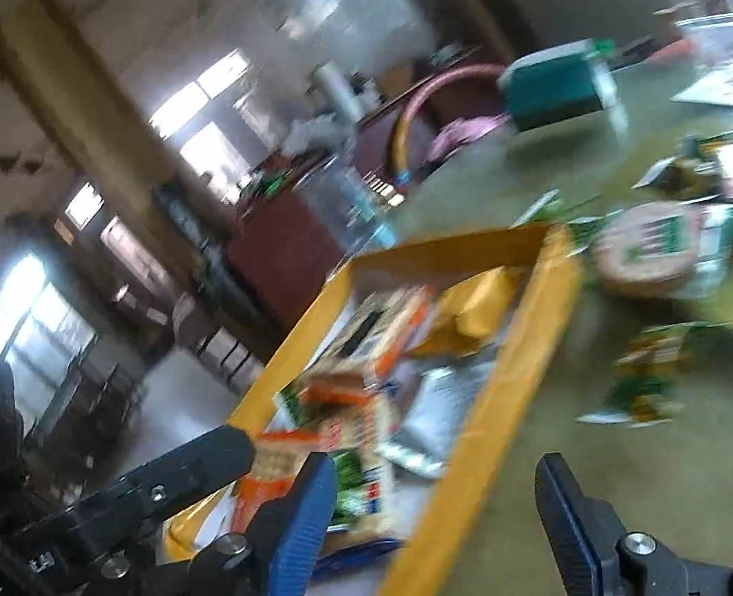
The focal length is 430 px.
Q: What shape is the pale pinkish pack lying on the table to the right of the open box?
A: Round, like a thick disc
Q: what depth is the round biscuit pack near (648,253) at
[centimeters]
A: 20.4
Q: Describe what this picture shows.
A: A tilted view from a gripper shows a yellow-edged open box of wrapped snack packs on a greenish table, with more packets beside it and a cluttered room with bright windows behind.
Q: Which one is less deep in the scene, the yellow-rimmed box near (496,395) or the teal box near (555,81)?
A: yellow-rimmed box
